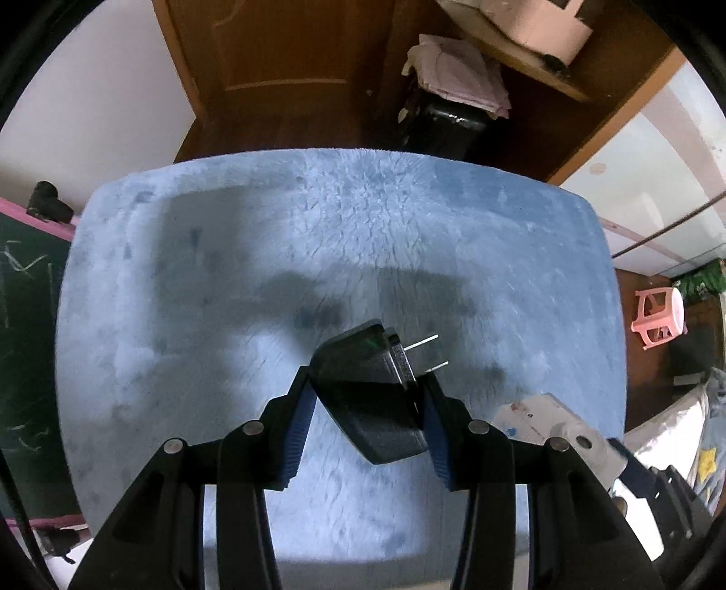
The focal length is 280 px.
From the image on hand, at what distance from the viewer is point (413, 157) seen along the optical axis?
0.760 feet

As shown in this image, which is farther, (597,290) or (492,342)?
(597,290)

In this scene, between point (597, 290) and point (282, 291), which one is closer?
point (282, 291)

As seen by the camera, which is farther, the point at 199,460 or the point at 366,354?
the point at 366,354

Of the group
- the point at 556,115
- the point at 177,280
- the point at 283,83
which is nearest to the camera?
the point at 177,280

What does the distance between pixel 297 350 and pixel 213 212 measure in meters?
0.137

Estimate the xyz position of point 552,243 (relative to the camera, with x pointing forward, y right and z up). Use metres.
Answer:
(0.230, 0.190, 0.061)

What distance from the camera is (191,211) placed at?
0.201 metres

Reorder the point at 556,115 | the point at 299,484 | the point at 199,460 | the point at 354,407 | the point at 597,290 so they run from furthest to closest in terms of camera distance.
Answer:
the point at 556,115
the point at 597,290
the point at 299,484
the point at 354,407
the point at 199,460

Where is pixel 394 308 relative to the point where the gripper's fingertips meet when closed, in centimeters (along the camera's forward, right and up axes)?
(7.0, 2.2, 3.1)

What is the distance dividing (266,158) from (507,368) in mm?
274

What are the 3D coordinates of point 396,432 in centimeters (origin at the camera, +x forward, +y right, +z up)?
(10.3, 1.3, -5.2)

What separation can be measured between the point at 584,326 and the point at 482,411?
0.474 feet

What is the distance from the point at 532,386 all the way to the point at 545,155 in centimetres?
59.7

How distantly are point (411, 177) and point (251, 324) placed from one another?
18.0 centimetres

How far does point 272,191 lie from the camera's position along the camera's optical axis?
0.211m

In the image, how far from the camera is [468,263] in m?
0.214

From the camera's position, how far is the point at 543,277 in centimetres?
22.0

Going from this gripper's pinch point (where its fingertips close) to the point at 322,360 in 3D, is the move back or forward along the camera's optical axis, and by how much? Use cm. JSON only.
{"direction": "back", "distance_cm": 2.6}

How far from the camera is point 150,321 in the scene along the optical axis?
0.178 m

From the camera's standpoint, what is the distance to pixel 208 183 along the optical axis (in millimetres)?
208

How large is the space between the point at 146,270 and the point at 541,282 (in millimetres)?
350

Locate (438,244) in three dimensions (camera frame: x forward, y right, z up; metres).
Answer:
(0.215, 0.059, 0.047)

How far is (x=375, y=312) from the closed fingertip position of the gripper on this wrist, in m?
0.074

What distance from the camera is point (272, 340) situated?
0.615 feet

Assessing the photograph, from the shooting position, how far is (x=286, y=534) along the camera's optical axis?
15.5 centimetres

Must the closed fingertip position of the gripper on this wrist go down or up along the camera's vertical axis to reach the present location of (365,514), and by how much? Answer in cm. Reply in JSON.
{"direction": "down", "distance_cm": 12.3}
